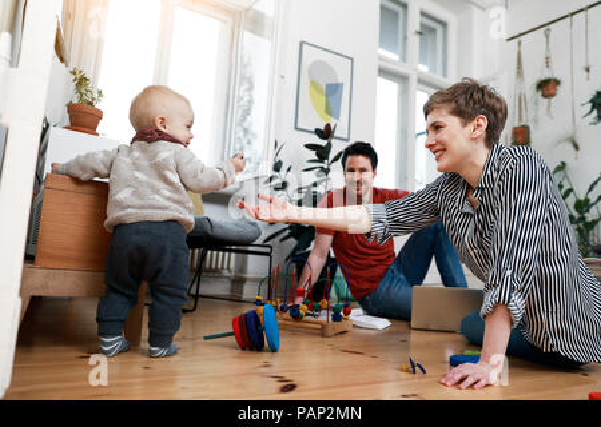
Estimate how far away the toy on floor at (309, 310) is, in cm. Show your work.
Endpoints: (258, 286), (351, 312)
Real size ≈ 35.4 cm
Size in the image = √((351 - 258)² + (312 - 286)²) = 97 px
Focal length ≈ 450 px
Distance = focal length · real size / size in the image = 450 · 35.4 / 97 = 164.2 cm
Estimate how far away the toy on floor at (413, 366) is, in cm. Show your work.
Endpoints: (401, 365), (426, 372)
Real size ≈ 5.9 cm
Size in the image = √((426 - 401)² + (372 - 365)²) = 26 px
Distance = focal length · real size / size in the image = 450 · 5.9 / 26 = 102.1 cm
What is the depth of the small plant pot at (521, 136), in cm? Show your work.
Endpoints: (521, 124), (521, 145)
Real size ≈ 20.5 cm
Size in the image = 145 - 124 = 21 px
Distance = focal length · real size / size in the image = 450 · 20.5 / 21 = 439.3 cm
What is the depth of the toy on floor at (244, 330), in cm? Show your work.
Endpoints: (203, 337), (279, 343)
Real size ≈ 20.2 cm
Size in the image = √((279 - 203)² + (343 - 337)²) = 76 px
Distance = focal length · real size / size in the image = 450 · 20.2 / 76 = 119.6 cm
